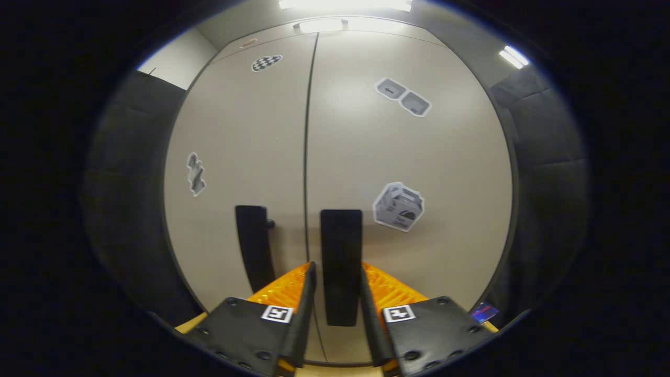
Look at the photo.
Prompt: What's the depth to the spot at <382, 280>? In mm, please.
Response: 98 millimetres.

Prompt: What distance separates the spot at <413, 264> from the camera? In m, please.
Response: 0.140 metres.

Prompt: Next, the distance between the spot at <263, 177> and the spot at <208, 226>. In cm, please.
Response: 10.1 centimetres.

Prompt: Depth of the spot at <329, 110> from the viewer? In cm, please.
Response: 14.8 centimetres.

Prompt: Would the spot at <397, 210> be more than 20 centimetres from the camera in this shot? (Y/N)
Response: N.

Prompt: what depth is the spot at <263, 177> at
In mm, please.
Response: 150 millimetres.

